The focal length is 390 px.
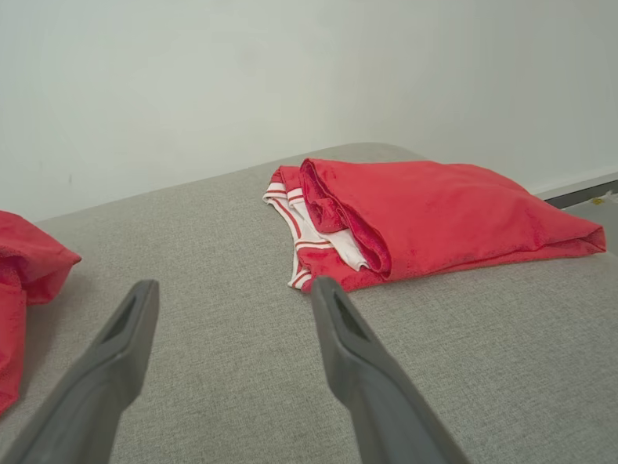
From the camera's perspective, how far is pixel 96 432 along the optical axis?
60mm

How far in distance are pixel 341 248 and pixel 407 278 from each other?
0.169 ft

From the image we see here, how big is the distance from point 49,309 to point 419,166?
1.122ft

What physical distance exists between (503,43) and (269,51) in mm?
429

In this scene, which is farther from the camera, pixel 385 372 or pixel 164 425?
pixel 164 425

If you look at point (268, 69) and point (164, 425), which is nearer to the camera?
point (164, 425)

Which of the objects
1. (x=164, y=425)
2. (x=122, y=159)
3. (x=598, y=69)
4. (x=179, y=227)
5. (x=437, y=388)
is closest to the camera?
(x=164, y=425)

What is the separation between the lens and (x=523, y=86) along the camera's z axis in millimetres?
822

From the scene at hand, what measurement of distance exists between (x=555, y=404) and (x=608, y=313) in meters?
0.087

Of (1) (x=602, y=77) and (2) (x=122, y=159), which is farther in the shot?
(1) (x=602, y=77)

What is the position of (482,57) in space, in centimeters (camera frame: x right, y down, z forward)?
(30.5, -30.8, 76.6)

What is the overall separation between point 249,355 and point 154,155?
506 millimetres

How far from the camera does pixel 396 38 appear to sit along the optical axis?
699 mm

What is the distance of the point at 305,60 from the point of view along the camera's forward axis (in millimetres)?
663

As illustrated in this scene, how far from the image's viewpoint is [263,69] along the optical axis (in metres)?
0.644

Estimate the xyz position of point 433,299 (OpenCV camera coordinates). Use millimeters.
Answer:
(84, 46, 269)

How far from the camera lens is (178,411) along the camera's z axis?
0.200 meters

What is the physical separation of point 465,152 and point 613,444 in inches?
28.30

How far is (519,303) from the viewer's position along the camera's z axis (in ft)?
0.873

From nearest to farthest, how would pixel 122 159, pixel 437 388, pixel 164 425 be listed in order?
1. pixel 164 425
2. pixel 437 388
3. pixel 122 159

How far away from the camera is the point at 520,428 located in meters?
0.199

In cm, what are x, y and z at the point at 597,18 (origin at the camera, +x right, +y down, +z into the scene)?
(53.0, -39.2, 81.1)

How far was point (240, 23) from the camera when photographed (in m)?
0.606
